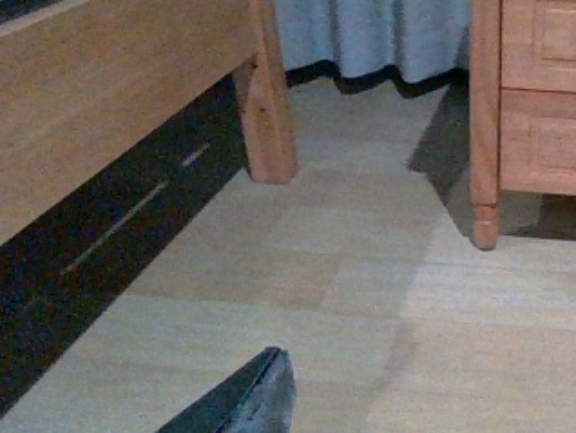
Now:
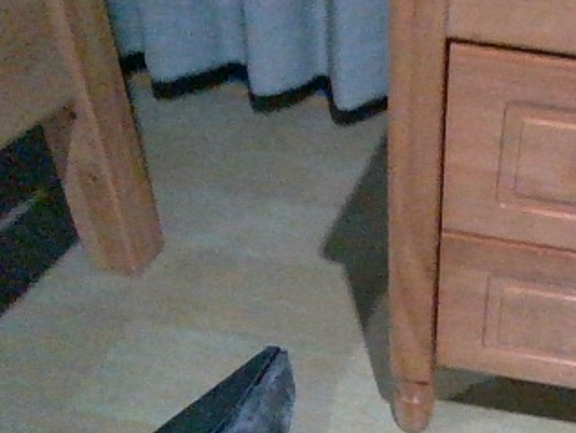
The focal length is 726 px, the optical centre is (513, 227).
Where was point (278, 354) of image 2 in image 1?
on the gripper
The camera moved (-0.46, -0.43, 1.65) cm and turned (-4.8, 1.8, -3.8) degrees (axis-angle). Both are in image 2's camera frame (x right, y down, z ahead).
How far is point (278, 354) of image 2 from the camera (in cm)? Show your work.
Same point in image 1: it moves with the camera, so can't triangulate
Depth by eye ≈ 9.9 cm
